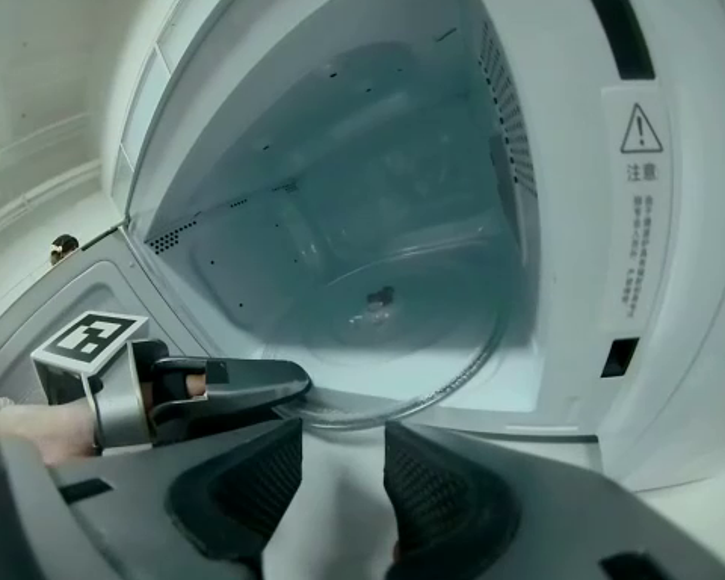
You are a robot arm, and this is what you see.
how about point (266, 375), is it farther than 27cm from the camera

no

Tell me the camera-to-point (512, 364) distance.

12.1cm

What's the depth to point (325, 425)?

14.1cm

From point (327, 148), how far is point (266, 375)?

29.8cm

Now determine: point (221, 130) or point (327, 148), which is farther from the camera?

point (327, 148)

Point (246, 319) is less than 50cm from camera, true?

yes

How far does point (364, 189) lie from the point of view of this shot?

32.5cm

